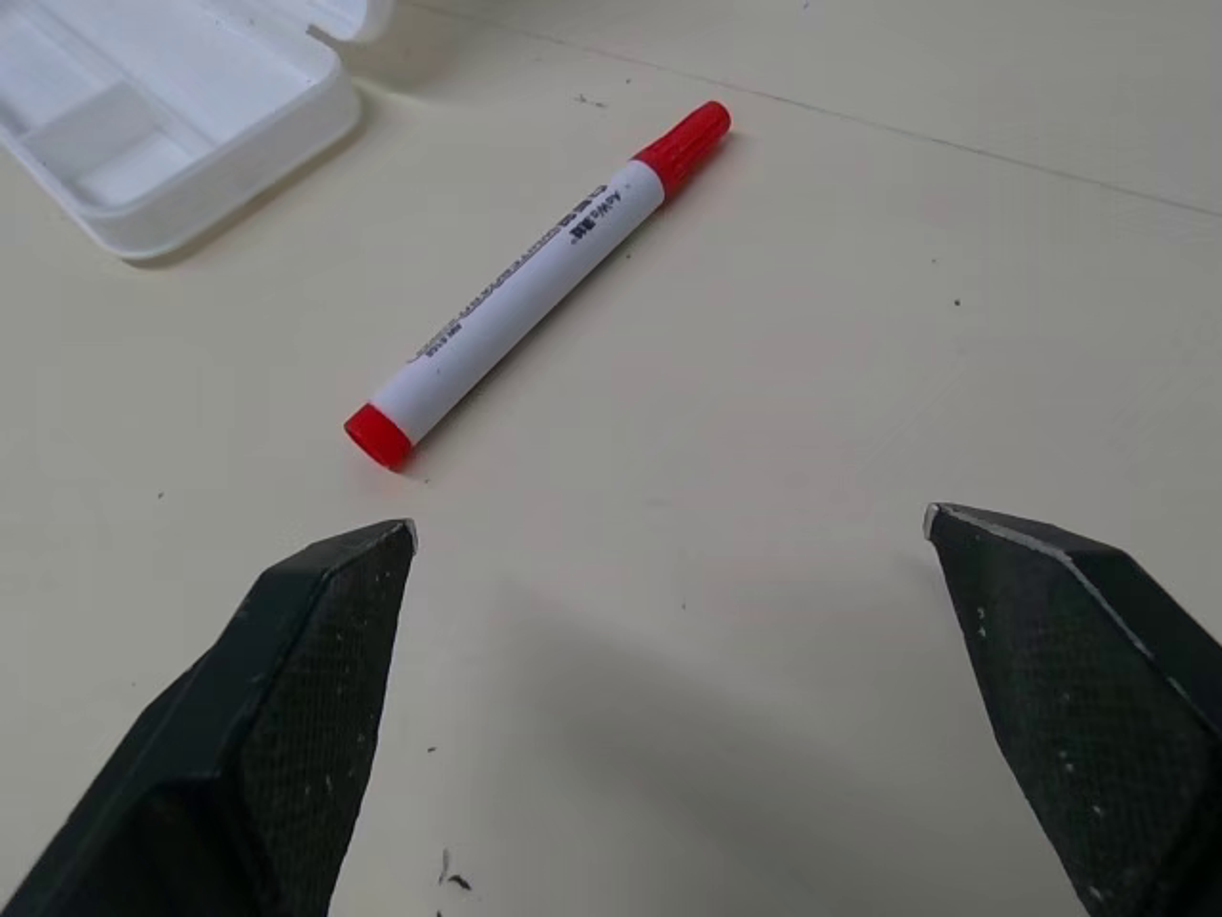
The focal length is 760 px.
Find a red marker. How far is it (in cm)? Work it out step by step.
Position in the image: (539, 277)
Endpoints: (522, 257), (563, 299)
Size in the image = √((563 − 522)² + (299 − 257)²) = 59 px
Real size ≈ 1.4 cm
Depth = focal length × real size / size in the image = 760 × 1.4 / 59 = 18.0 cm
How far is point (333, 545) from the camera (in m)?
0.09
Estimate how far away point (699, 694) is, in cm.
12.5
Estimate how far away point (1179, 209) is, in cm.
18.8
